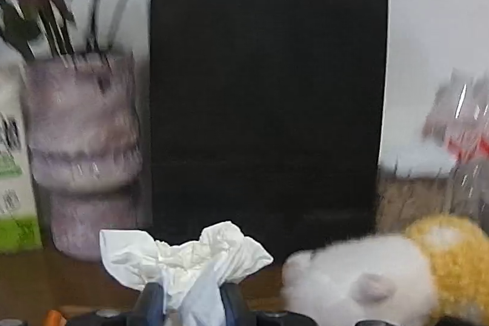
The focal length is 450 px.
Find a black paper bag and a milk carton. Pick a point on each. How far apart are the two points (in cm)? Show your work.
Black paper bag: at (267, 104), depth ≈ 46.5 cm
Milk carton: at (3, 177), depth ≈ 51.2 cm
Offset in the image plane ≈ 31.4 cm
Depth offset = 51.2 − 46.5 = 4.7 cm
Distance = √(offset in the image plane² + depth offset²) = √(31.4² + 4.7²) = 31.7 cm
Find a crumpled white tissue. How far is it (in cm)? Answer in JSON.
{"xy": [191, 262], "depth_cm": 14.8}
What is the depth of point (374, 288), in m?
0.159
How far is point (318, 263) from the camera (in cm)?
18.0
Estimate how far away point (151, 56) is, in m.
0.449
